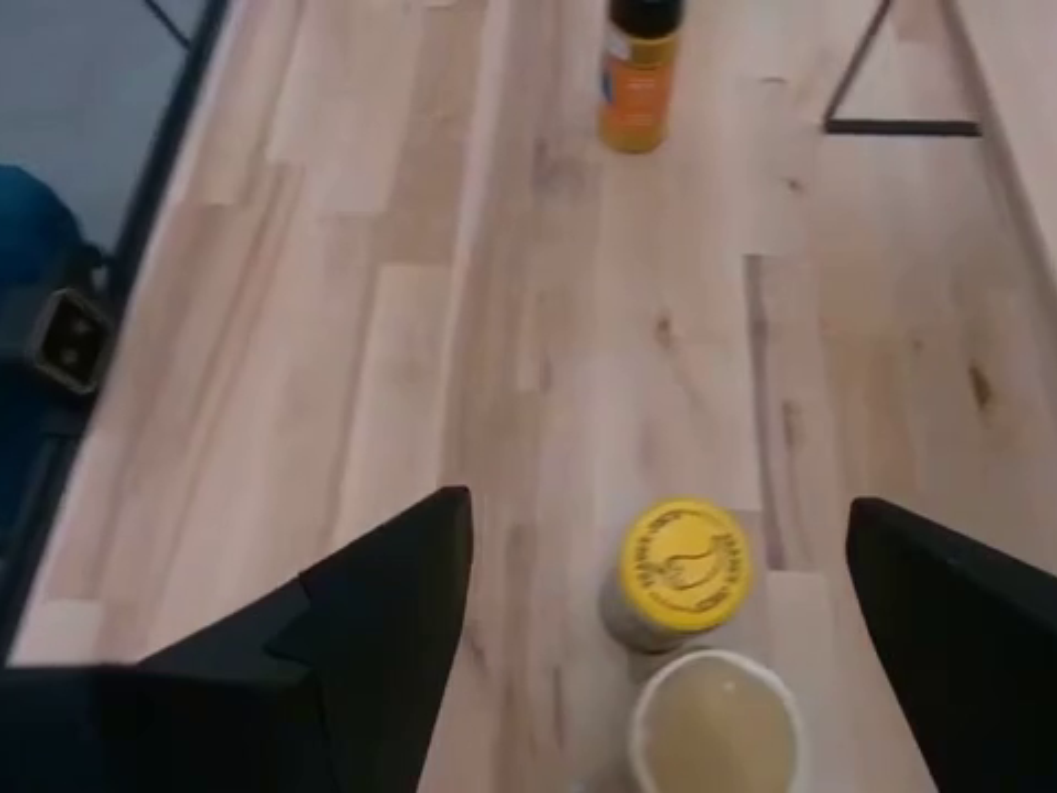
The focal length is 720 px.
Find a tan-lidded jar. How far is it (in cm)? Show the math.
Location: (716, 728)
Edge pixels: (630, 721), (802, 721)
Span in the image = 802 − 630 = 172 px
Physical span ≈ 5.7 cm
Depth = focal length × physical span / span in the image = 720 × 5.7 / 172 = 23.9 cm
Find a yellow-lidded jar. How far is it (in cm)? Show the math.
Location: (679, 560)
Edge pixels: (618, 552), (741, 606)
Span in the image = √((741 − 618)² + (606 − 552)²) = 134 px
Physical span ≈ 4.8 cm
Depth = focal length × physical span / span in the image = 720 × 4.8 / 134 = 25.8 cm
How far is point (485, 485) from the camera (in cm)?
37.9
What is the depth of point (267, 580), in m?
0.35
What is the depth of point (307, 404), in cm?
39.3
